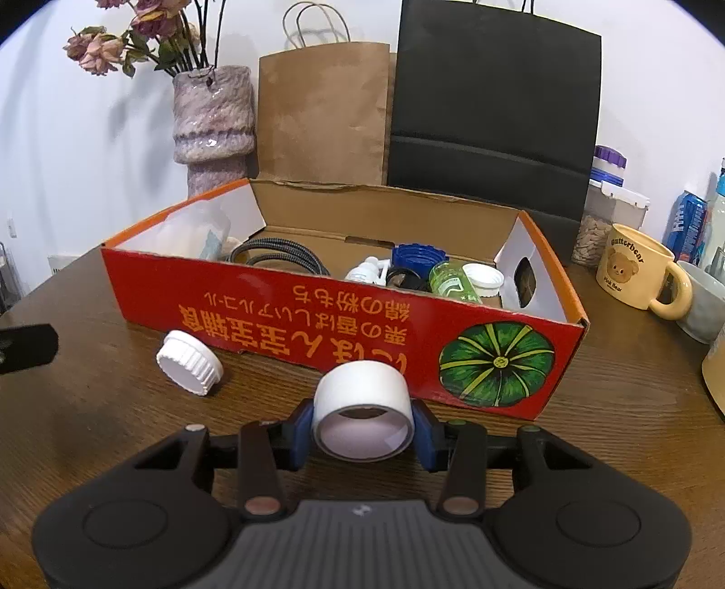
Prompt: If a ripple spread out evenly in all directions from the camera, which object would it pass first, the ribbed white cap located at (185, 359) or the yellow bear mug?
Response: The ribbed white cap

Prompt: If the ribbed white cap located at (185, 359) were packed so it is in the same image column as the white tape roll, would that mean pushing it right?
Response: Yes

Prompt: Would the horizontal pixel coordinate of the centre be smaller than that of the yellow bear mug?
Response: Yes

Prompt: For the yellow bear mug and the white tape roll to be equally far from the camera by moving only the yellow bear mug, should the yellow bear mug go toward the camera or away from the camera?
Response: Toward the camera

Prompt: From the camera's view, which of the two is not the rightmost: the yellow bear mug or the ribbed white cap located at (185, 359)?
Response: The ribbed white cap

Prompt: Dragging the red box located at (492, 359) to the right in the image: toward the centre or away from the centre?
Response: Away from the centre

